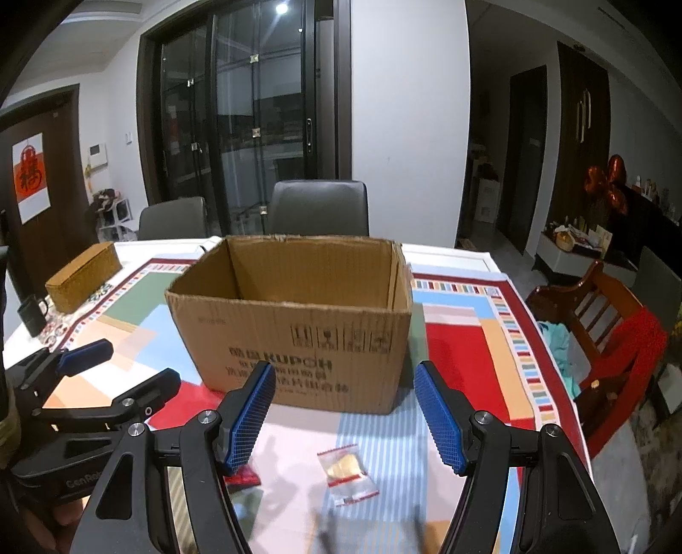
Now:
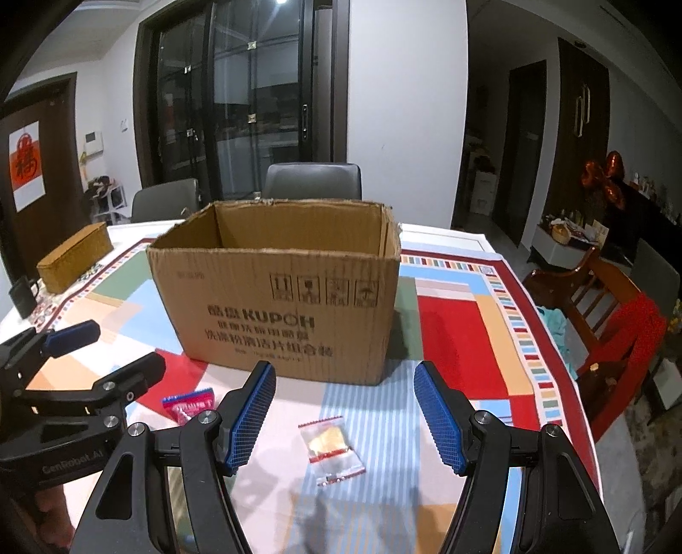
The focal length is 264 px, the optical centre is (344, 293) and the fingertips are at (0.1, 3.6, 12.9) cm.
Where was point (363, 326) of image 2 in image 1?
[377, 368]
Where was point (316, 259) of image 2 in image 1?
[335, 313]
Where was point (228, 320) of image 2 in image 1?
[249, 360]
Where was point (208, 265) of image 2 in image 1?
[229, 314]
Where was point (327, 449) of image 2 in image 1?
[343, 474]
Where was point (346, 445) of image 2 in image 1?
[361, 471]
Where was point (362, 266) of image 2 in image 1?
[378, 321]
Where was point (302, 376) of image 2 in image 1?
[319, 407]
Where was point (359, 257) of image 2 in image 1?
[375, 312]
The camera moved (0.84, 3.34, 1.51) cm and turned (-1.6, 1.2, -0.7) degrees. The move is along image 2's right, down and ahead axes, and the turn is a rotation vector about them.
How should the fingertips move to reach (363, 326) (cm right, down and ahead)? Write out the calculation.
Same point in image 1: (377, 368)
Lens distortion: too large to triangulate
Depth ≈ 21.2 cm
Right of the camera = (x − centre x) × depth / focal length = (363 − 344) × 21.2 / 264 = 1.5 cm
Down from the camera = (y − centre y) × depth / focal length = (326 − 293) × 21.2 / 264 = 2.6 cm
Offset = (right, down, depth) − fingertips = (1.5, 2.6, 21.2) − (0.1, 3.6, 12.9) = (1.4, -1.0, 8.3) cm
Would the fingertips close on that exact spot? no
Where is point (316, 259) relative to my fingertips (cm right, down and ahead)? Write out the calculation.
Same point in image 1: (335, 313)
Lens distortion: small
Without the rotation = (335, 313) rotated by (1.6, -1.2, 0.7) degrees = (329, 305)
Shift in y = 305 − 259 = 46 px
Pixels from centre = 305 − 293 = 12 px
Depth = (focal length × move down − pixels from centre × move ahead) / shift = (264 × 3.34 − 12 × 1.51) / 46 = (881.76 − 18.12) / 46 = 863.64 / 46 = 18.8 cm
Right of the camera = (x − centre x) × depth / focal length = (316 − 344) × 18.8 / 264 = -2.0 cm
Down from the camera = (y − centre y) × depth / focal length = (259 − 293) × 18.8 / 264 = -2.4 cm
Offset = (right, down, depth) − fingertips = (-2.0, -2.4, 18.8) − (0.1, 3.6, 12.9) = (-2.1, -6.0, 5.9) cm
Would the fingertips close on that exact spot? no
